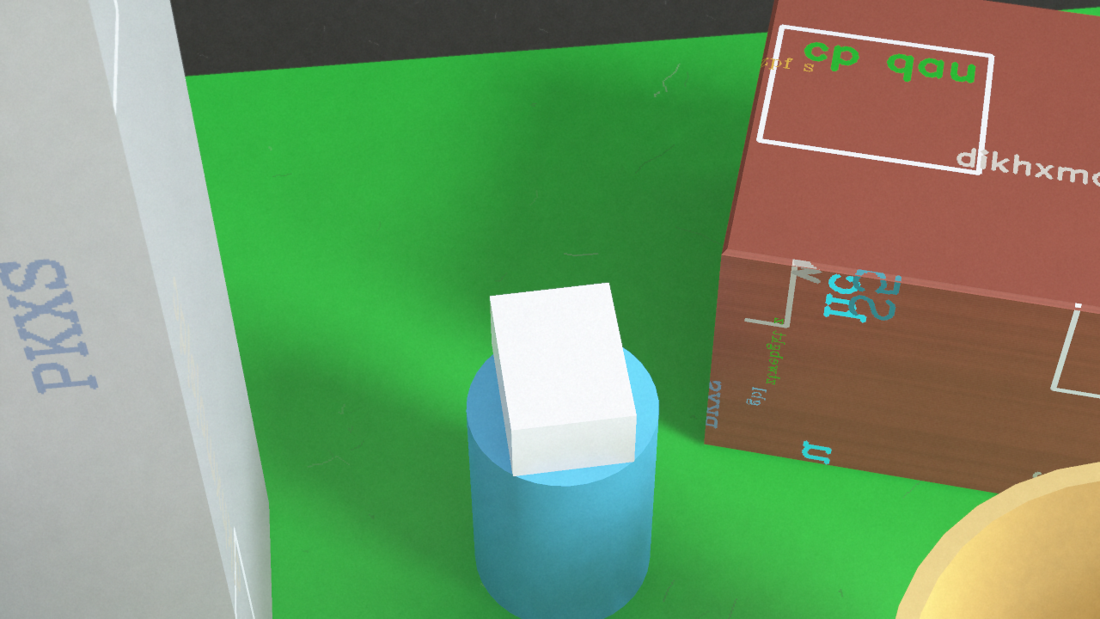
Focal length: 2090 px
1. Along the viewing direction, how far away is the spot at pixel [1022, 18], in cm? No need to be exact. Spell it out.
thirty-eight centimetres
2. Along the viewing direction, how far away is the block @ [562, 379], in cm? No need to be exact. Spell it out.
thirty-three centimetres
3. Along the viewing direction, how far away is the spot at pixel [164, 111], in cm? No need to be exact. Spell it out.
twenty-six centimetres
